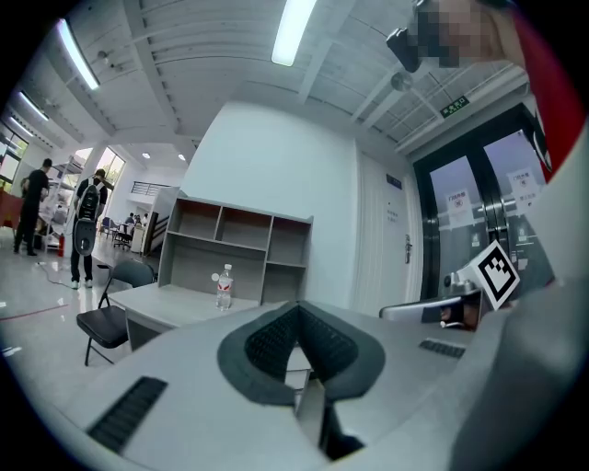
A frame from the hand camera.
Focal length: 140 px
Measured in 3D, the distance from the bottle located at (224, 288) to the point at (317, 143) is 53 in.
Measured in 3D, the distance from the point at (389, 295) to the point at (274, 255) is 47 in.
Measured in 3D, the distance from the point at (294, 120) to the point at (328, 120) is 16 in.
Measured in 3D, the distance from the point at (224, 175) to the point at (350, 158) is 45 in.
Seen from the camera, the bottle located at (224, 288) lies at a depth of 23 in.
Between the point at (274, 255) and the point at (389, 295), the more distant from the lens is the point at (389, 295).
